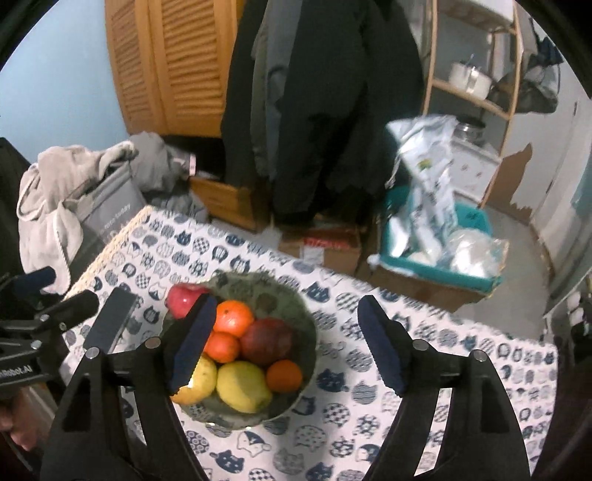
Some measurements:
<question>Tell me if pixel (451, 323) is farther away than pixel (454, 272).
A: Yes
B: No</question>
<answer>B</answer>
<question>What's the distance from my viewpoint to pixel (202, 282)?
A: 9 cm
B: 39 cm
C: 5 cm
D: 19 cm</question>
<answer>B</answer>
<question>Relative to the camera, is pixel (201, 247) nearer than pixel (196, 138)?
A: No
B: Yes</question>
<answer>B</answer>
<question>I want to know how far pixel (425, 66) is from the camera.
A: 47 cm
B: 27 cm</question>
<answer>A</answer>
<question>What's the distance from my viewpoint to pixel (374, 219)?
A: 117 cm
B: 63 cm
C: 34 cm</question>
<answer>B</answer>
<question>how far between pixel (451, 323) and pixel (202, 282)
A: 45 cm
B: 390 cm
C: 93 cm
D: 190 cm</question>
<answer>A</answer>
